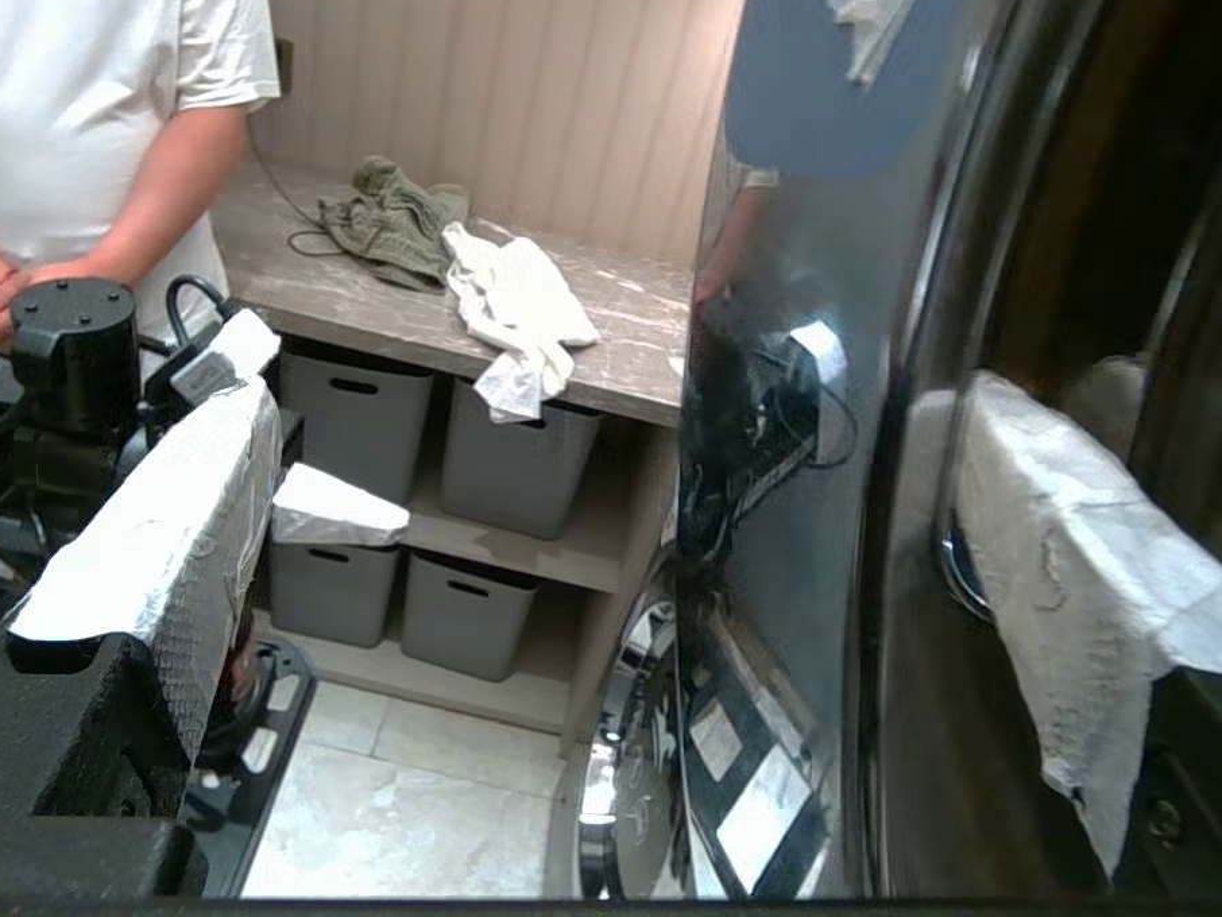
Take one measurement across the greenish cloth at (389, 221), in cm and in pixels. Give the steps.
Actual size ≈ 16.5 cm
Edges: (371, 271), (407, 176)
Apparent size = √((407 - 371)² + (271 - 176)²) = 102 px
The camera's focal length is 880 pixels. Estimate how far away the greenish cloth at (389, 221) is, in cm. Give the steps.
Depth = focal length · actual size / apparent size = 880 · 16.5 / 102 = 142.4 cm
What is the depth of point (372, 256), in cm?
134.1
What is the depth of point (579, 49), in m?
1.427
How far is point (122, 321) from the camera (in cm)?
43.3
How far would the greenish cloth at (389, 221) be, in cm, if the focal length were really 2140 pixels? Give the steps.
Depth = focal length · actual size / apparent size = 2140 · 16.5 / 102 = 346.2 cm
